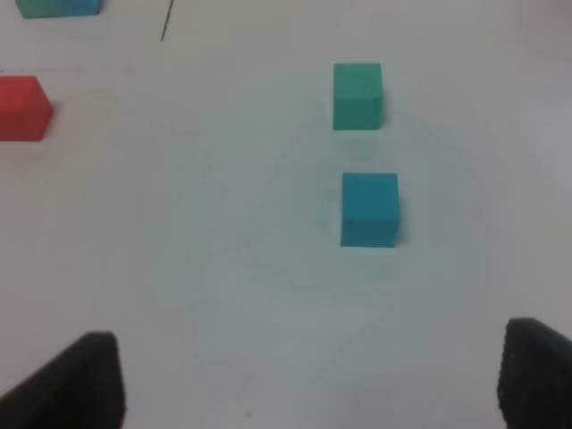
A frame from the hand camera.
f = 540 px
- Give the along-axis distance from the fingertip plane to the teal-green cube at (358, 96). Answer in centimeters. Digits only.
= 35
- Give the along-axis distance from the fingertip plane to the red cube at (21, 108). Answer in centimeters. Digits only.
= 36
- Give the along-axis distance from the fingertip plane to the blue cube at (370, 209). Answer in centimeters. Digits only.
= 25
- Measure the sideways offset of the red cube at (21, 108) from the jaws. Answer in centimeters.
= 21 to the left
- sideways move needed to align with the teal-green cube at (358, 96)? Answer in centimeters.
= 7 to the right
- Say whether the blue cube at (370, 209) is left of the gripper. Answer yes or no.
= no
